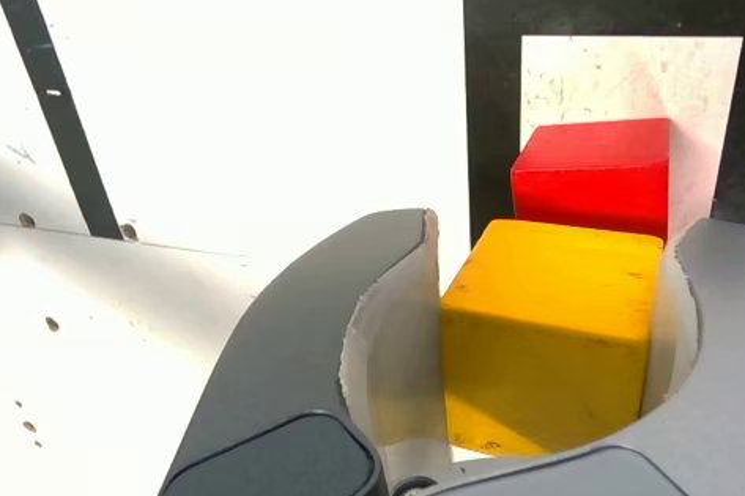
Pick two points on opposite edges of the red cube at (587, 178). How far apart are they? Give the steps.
True span: about 4.0 cm
Edge pixels: (511, 178), (668, 178)
Apparent span = 668 - 511 = 157 px
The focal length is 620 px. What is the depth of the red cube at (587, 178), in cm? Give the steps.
Distance from the camera = focal length * true span / apparent span = 620 * 4.0 / 157 = 15.8 cm
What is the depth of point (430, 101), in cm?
20.5
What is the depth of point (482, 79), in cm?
19.5
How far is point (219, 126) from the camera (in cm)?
23.7
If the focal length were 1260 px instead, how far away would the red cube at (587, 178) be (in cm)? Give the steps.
Distance from the camera = focal length * true span / apparent span = 1260 * 4.0 / 157 = 32.1 cm
